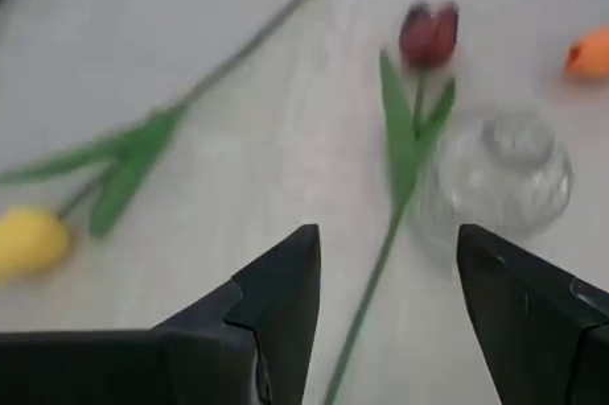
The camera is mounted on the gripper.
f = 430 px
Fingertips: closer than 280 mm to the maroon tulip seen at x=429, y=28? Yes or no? yes
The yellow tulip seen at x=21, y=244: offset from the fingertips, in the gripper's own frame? 183 mm to the left / 56 mm down / 98 mm forward
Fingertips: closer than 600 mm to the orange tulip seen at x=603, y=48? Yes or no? yes
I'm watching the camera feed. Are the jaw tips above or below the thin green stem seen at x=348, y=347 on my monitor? above
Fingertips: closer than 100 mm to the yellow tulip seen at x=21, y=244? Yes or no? no
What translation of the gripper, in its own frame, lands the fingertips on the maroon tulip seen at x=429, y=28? 43 mm to the right / 48 mm up / 206 mm forward
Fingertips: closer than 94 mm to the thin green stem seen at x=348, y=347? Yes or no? no
